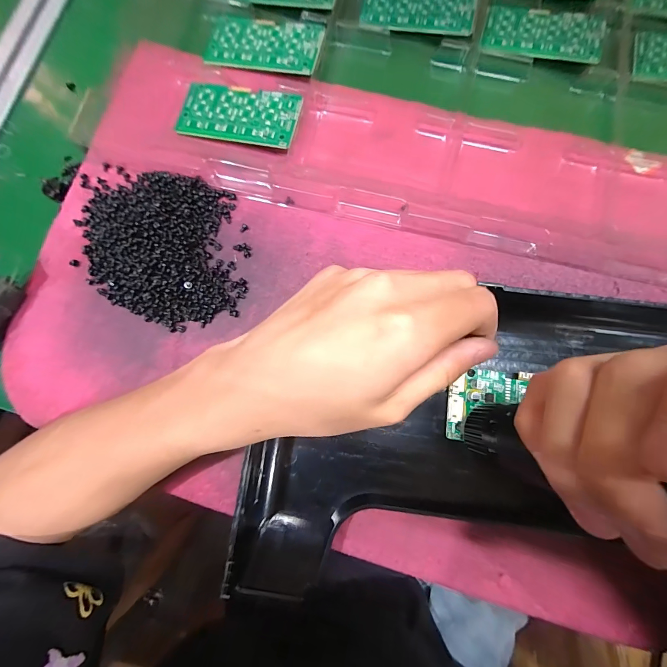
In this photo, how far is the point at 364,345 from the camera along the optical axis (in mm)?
131

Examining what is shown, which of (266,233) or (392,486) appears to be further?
(266,233)

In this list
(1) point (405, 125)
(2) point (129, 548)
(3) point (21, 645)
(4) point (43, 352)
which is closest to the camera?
(3) point (21, 645)

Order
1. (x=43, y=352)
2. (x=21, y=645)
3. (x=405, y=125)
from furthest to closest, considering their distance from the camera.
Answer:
(x=405, y=125) → (x=43, y=352) → (x=21, y=645)

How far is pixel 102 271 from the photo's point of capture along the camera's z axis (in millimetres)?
243

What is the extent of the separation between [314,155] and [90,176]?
0.174m

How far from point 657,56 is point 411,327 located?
36.3 cm

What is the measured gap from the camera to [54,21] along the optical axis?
0.978 feet

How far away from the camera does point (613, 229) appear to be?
0.252 metres

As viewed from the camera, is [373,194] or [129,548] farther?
[129,548]

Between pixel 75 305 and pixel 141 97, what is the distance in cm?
17.4

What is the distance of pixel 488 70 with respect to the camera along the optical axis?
0.912ft

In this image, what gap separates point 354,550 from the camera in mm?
213

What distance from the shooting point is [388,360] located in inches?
5.09

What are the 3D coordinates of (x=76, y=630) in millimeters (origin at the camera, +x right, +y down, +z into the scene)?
(-151, 175, 197)

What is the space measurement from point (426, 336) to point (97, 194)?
272mm

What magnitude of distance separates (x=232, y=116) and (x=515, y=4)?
26.3 cm

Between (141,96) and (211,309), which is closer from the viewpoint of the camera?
(211,309)

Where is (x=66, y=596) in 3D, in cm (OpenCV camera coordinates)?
(-16.0, 15.7, 20.0)

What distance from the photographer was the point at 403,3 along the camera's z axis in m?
0.287

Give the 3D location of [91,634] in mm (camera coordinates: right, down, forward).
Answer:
(-147, 183, 203)

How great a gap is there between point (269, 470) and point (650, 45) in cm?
45.3

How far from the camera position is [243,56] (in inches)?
10.82
